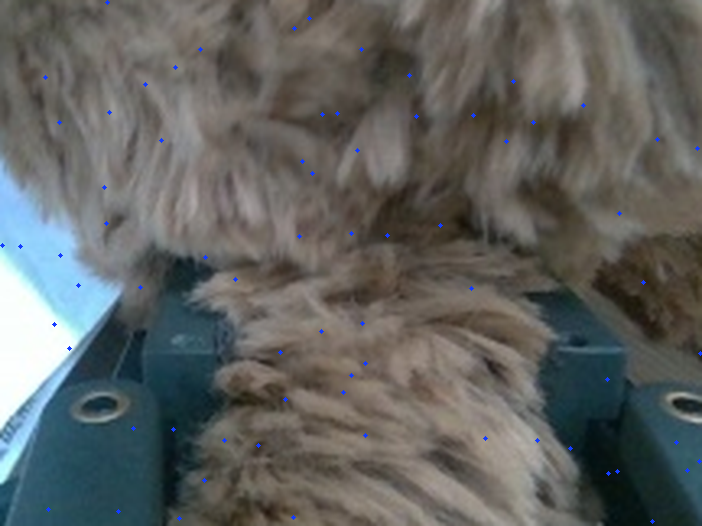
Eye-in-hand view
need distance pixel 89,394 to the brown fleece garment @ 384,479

roughly 30mm

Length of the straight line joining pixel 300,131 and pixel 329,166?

roughly 5mm

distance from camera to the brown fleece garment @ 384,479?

roughly 66mm

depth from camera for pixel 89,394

roughly 69mm

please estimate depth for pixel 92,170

roughly 79mm

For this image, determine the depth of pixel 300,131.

roughly 75mm

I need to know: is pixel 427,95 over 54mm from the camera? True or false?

true

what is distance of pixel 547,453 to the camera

roughly 73mm

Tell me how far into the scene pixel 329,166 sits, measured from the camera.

roughly 77mm

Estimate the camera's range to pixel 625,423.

roughly 72mm

